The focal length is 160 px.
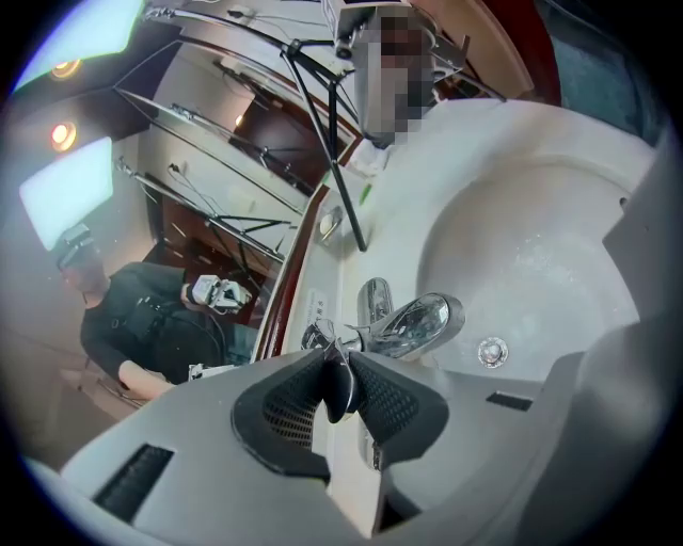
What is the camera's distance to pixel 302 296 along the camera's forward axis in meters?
0.279

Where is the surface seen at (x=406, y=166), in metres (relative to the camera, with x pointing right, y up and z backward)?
(0.190, 0.295, -0.392)

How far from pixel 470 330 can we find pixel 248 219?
2.732ft

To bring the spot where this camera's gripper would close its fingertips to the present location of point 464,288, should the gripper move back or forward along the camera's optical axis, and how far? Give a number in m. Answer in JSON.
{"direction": "forward", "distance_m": 0.073}

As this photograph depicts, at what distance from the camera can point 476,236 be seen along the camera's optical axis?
185 millimetres

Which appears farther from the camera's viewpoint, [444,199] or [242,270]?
[242,270]

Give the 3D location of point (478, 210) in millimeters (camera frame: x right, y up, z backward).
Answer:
(211, 91, -190)

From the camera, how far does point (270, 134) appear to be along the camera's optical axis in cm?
57.9

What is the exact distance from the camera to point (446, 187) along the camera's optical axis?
0.246 m

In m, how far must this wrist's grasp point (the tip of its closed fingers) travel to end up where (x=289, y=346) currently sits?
0.147

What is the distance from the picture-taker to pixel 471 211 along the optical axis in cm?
19.9

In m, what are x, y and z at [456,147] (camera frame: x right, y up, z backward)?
(0.261, 0.275, -0.259)

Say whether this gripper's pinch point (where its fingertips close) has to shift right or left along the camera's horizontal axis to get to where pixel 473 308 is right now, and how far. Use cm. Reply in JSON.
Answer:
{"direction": "right", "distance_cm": 16.9}

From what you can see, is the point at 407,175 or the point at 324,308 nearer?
the point at 324,308

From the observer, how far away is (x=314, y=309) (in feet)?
0.926

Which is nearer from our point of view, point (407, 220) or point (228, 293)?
point (407, 220)

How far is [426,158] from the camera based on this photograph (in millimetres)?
332

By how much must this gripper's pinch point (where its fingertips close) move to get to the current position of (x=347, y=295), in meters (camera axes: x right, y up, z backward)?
(0.009, 0.002, -0.212)

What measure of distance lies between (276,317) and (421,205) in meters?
0.325

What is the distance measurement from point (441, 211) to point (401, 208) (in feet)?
0.330

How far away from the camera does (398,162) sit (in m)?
0.442

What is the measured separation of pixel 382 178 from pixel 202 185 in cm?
92.8

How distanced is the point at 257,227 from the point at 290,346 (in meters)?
0.604

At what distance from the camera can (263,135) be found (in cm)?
57.6

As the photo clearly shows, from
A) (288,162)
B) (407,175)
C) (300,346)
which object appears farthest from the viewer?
(288,162)

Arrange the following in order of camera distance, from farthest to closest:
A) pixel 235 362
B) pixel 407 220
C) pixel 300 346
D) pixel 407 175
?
pixel 235 362, pixel 407 175, pixel 407 220, pixel 300 346

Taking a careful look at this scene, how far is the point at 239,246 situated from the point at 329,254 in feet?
1.502
